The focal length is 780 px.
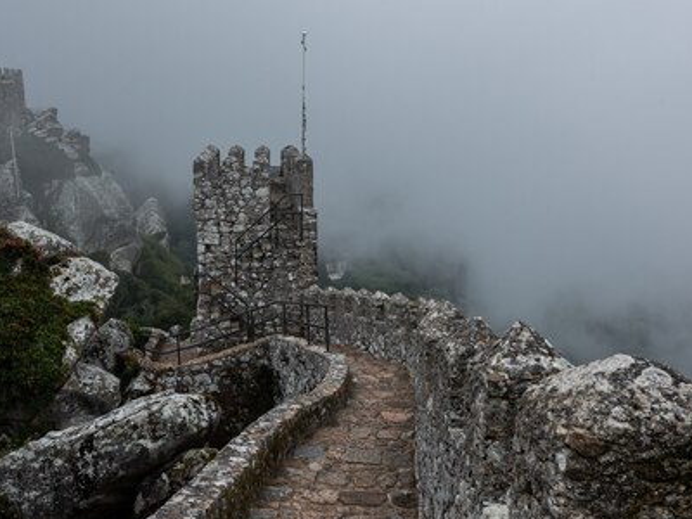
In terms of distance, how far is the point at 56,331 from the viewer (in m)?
14.1

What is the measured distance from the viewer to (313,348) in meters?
14.2

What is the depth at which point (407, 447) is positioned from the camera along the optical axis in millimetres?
8599

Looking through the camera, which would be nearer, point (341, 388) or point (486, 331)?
point (486, 331)

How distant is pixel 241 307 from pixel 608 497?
16.5 meters

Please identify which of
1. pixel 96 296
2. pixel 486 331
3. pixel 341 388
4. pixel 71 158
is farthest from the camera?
pixel 71 158

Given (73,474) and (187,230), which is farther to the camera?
(187,230)

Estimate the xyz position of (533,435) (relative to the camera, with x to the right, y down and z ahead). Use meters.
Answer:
(0.61, 0.58, 2.64)

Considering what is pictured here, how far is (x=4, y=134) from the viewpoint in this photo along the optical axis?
6016cm

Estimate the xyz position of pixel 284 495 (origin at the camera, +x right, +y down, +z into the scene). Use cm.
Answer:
(-56, 211, 701)

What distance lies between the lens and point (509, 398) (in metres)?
3.36

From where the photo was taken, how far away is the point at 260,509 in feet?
21.9

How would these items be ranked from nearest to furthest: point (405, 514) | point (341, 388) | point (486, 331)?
point (486, 331) → point (405, 514) → point (341, 388)

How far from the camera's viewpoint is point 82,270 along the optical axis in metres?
15.9

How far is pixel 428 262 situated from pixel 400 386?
4397cm

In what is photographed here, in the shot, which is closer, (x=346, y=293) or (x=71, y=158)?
(x=346, y=293)

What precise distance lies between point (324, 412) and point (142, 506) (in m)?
2.38

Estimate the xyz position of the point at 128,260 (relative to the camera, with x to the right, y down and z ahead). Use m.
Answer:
(-13.61, 0.06, 47.86)

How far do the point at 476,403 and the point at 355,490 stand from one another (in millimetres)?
3898

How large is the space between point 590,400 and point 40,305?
13.7 m

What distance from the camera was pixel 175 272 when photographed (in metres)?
48.4

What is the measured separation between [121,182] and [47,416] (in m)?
61.3

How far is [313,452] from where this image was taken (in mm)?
8308
